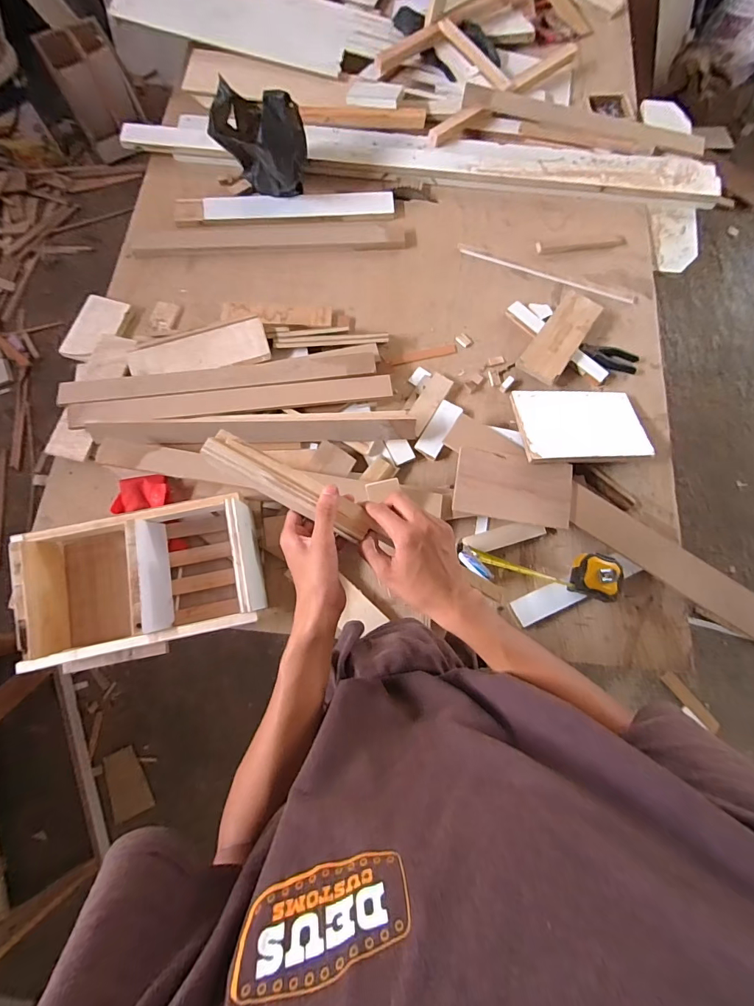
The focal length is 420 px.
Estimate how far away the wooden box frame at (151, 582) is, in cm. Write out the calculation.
Endpoints: (11, 606), (260, 557)
Physical size ≈ 42.3 cm
Size in pixels = √((260 − 11)² + (606 − 557)²) = 254 px
Distance from the camera = focal length × physical size / size in pixels = 420 × 42.3 / 254 = 69.9 cm
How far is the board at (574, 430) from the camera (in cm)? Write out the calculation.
Endpoints: (518, 428), (643, 428)
Physical size ≈ 24.5 cm
Size in pixels = 643 − 518 = 125 px
Distance from the camera = focal length × physical size / size in pixels = 420 × 24.5 / 125 = 82.3 cm
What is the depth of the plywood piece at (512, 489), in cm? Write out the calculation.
Endpoints: (455, 479), (572, 498)
Physical size ≈ 22.0 cm
Size in pixels = √((572 − 455)² + (498 − 479)²) = 119 px
Distance from the camera = focal length × physical size / size in pixels = 420 × 22.0 / 119 = 77.6 cm
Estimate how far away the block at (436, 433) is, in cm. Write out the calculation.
Endpoints: (452, 403), (423, 456)
Physical size ≈ 11.9 cm
Size in pixels = √((452 − 423)² + (456 − 403)²) = 60 px
Distance from the camera = focal length × physical size / size in pixels = 420 × 11.9 / 60 = 83.3 cm
